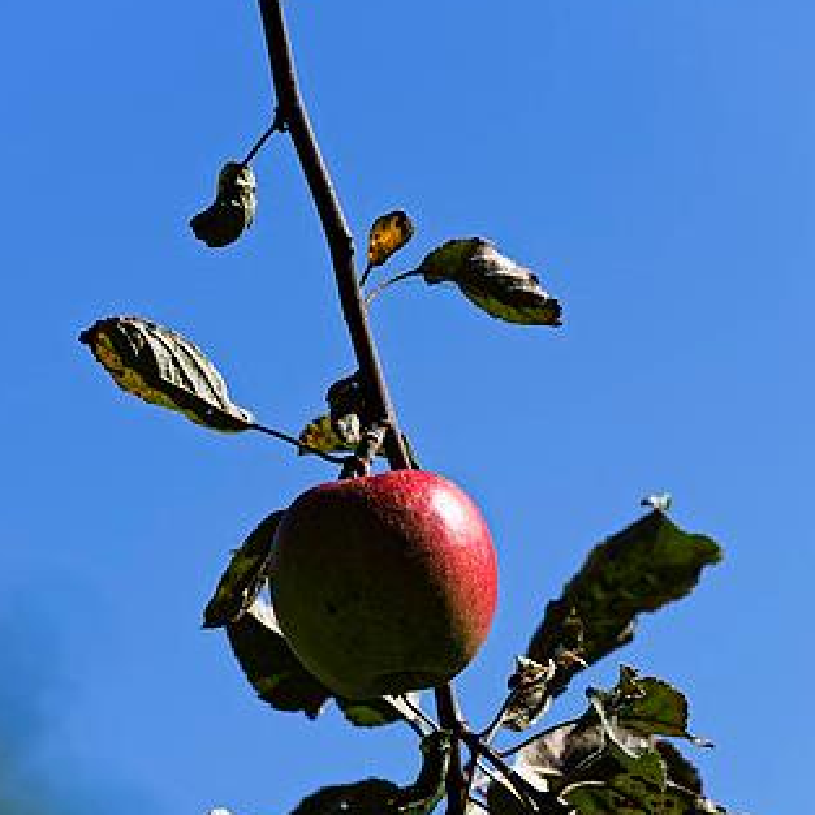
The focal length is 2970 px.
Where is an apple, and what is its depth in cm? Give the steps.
Pixel: (384, 581)
Edge pixels: (285, 636), (485, 524)
Apparent size = sqrt((485 - 285)**2 + (636 - 524)**2) = 229 px
True size ~ 7.4 cm
Distance = focal length * true size / apparent size = 2970 * 7.4 / 229 = 96.0 cm
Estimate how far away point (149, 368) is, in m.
0.979
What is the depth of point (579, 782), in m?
1.050
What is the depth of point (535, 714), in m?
1.018
